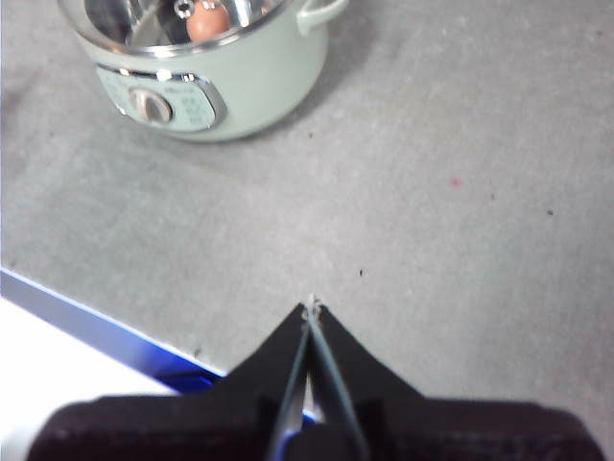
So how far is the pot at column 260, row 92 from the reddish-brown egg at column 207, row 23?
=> 0.088 m
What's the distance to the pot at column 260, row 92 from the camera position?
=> 0.404 m
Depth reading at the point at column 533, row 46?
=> 0.484 m
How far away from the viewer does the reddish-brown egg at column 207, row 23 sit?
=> 0.417 m
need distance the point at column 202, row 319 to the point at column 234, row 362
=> 0.050 m
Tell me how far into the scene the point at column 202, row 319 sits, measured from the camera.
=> 0.393 m
